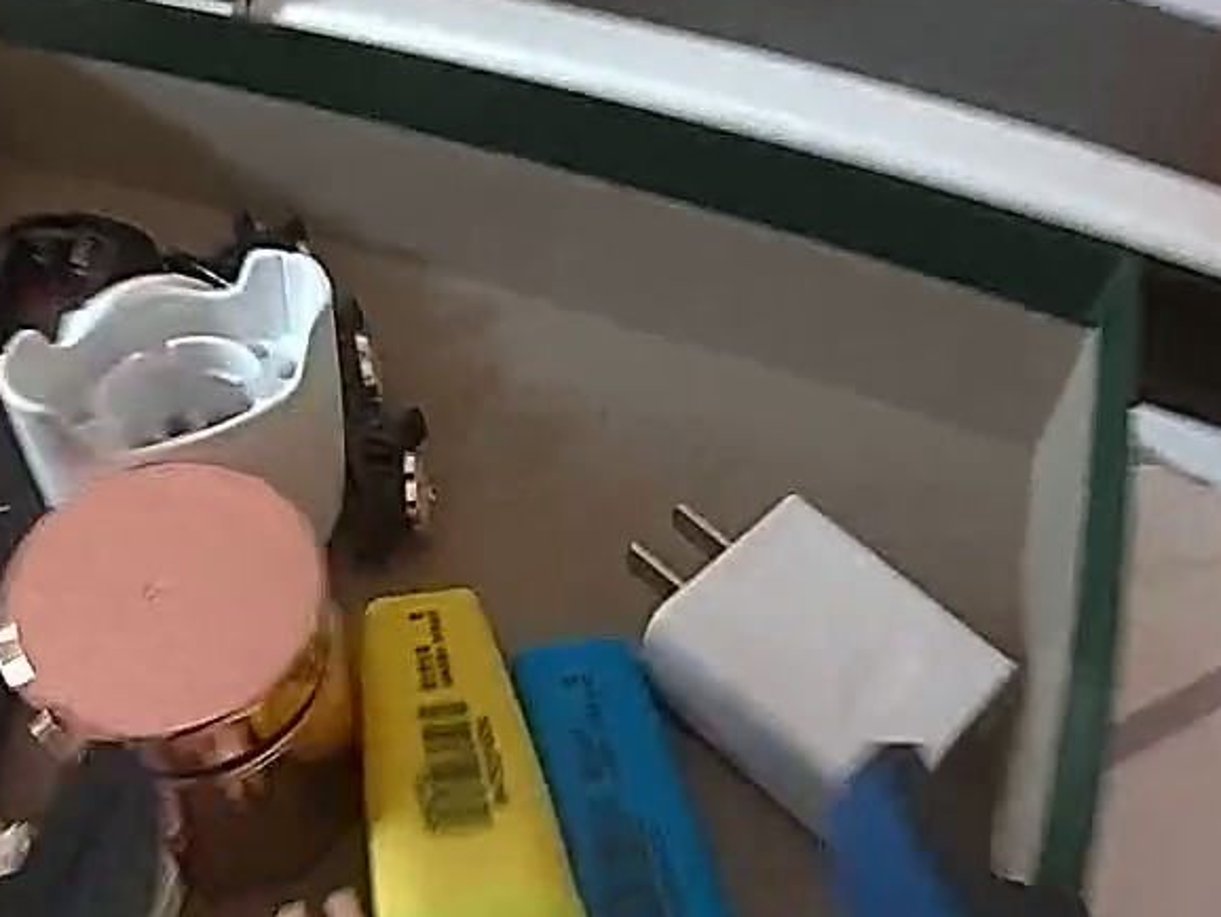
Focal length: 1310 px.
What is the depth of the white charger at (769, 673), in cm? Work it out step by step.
Actual size ~ 4.1 cm
Endpoints: (710, 742), (874, 554)
Apparent size = sqrt((874 - 710)**2 + (742 - 554)**2) = 249 px
Distance from the camera = focal length * actual size / apparent size = 1310 * 4.1 / 249 = 21.6 cm
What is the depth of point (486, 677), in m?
0.20
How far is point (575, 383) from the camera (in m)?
0.27
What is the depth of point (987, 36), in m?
0.95
